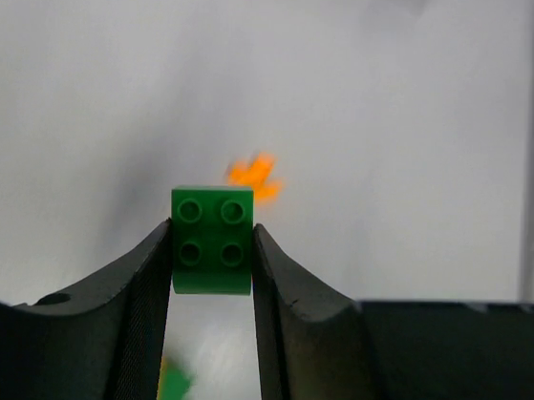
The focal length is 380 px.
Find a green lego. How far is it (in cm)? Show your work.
Location: (212, 218)
Opposite edges: (212, 187), (212, 293)
Size in the image = 293 − 187 = 106 px
Actual size ≈ 4.3 cm
Depth = focal length × actual size ÷ size in the image = 380 × 4.3 ÷ 106 = 15.4 cm
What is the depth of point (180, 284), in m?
0.151
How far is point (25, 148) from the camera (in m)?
0.296
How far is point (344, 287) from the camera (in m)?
0.358
